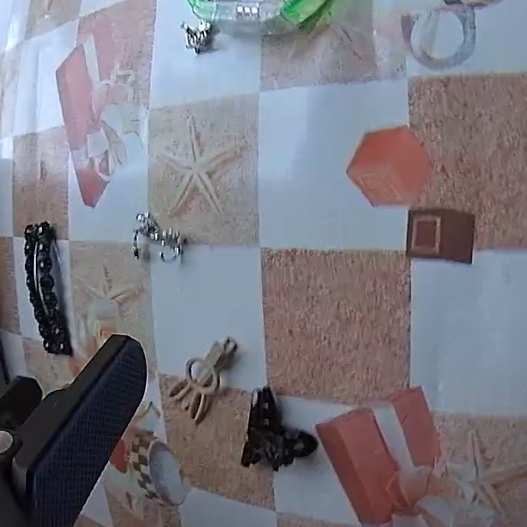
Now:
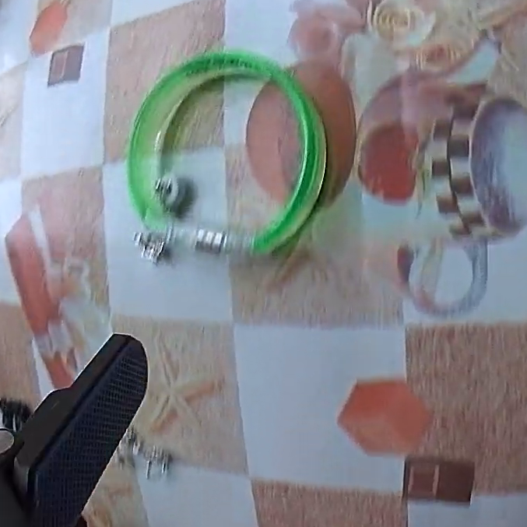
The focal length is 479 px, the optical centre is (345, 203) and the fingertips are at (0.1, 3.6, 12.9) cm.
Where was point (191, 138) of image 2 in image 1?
out of view
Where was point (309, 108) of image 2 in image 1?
out of view
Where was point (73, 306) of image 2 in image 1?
[114, 111]
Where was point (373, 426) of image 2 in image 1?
[379, 176]
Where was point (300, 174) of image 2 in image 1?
out of view
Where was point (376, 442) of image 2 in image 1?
[381, 193]
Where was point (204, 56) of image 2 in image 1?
out of view
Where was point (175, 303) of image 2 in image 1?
[209, 87]
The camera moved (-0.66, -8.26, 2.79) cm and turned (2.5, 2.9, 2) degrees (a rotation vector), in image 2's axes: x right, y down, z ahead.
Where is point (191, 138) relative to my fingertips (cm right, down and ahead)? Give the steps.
In image 1: out of view, so can't triangulate
Estimated depth ≈ 18.0 cm
Right of the camera ≈ -6.0 cm
Down from the camera ≈ -2.6 cm
From the fingertips = (right, down, depth) − fingertips = (-6.0, -2.6, 18.0) − (0.1, 3.6, 12.9) = (-6.1, -6.2, 5.1) cm
Between the fingers? no
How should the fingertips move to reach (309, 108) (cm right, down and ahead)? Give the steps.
In image 1: out of view, so can't triangulate
Estimated depth ≈ 15.6 cm
Right of the camera = (x − centre x) × depth / focal length = (309 − 345) × 15.6 / 479 = -1.2 cm
Down from the camera = (y − centre y) × depth / focal length = (108 − 203) × 15.6 / 479 = -3.1 cm
From the fingertips = (right, down, depth) − fingertips = (-1.2, -3.1, 15.6) − (0.1, 3.6, 12.9) = (-1.3, -6.7, 2.7) cm
Between the fingers? no
